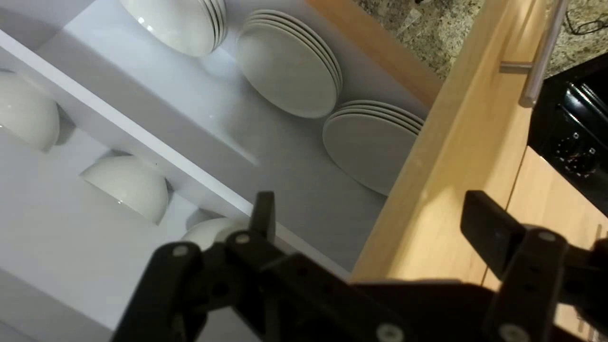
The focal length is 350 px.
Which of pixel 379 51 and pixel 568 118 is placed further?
pixel 568 118

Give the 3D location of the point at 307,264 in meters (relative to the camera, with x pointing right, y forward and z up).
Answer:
(0.000, 0.094, -0.025)

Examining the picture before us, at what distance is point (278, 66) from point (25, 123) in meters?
0.39

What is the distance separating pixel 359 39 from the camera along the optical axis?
54.1 cm

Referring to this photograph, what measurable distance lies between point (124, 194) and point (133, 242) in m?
0.16

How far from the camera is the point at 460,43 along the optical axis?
3.457ft

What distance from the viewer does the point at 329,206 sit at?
2.545 feet

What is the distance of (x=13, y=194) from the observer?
23.00 inches

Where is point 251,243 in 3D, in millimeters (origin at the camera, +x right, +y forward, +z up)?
(-18, 113, -23)

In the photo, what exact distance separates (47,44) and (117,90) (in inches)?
5.39

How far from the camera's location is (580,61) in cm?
104.2

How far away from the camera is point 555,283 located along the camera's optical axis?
8.8 centimetres

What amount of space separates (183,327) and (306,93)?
597 millimetres

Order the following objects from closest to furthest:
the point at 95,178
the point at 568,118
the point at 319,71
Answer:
1. the point at 95,178
2. the point at 319,71
3. the point at 568,118

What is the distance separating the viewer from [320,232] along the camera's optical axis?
2.483 feet

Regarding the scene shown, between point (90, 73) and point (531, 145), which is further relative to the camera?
point (531, 145)

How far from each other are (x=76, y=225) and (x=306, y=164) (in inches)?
17.54

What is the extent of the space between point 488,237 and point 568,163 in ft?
3.50

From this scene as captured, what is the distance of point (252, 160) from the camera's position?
2.399 ft

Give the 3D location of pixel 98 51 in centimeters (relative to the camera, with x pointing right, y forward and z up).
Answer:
(-39.8, 66.7, 23.0)

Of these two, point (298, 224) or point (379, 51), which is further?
point (298, 224)

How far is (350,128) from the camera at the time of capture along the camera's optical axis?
0.65 meters

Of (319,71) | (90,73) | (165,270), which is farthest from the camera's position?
(90,73)
